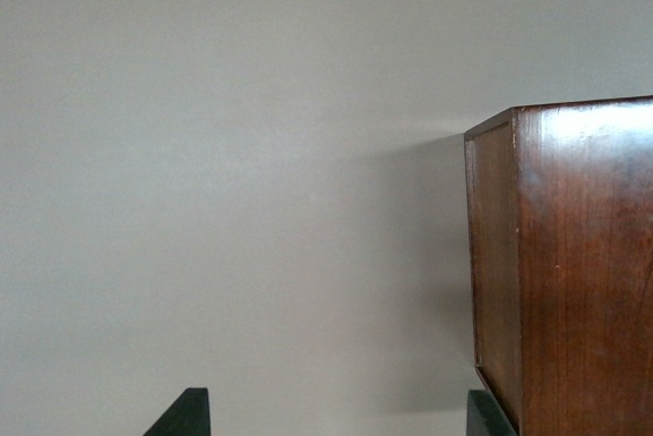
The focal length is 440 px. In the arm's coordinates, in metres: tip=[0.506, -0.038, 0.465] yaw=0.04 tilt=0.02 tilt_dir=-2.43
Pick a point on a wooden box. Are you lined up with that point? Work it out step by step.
Wooden box: pixel (596, 197)
Spot straight below the gripper: (364, 257)
Offset right in the image ~ 0.223 m
Offset up in the image ~ 0.078 m
Image right, in the arm's axes = (cos(yaw), sin(yaw)) = (cos(0.04), sin(0.04)) = (0.999, 0.040)
Image up, in the arm's axes = (-sin(yaw), cos(yaw)) = (-0.040, 0.999)
Move = offset right * image right + offset up * image up = 0.223 * (0.999, 0.040) + 0.078 * (-0.040, 0.999) = (0.220, 0.087) m
New position = tip + move = (0.506, -0.038) + (0.220, 0.087) = (0.726, 0.049) m
Length of the move = sqrt(0.220**2 + 0.087**2) = 0.237 m
Lined up (within 0.02 m)? 0.237 >= 0.02, so no
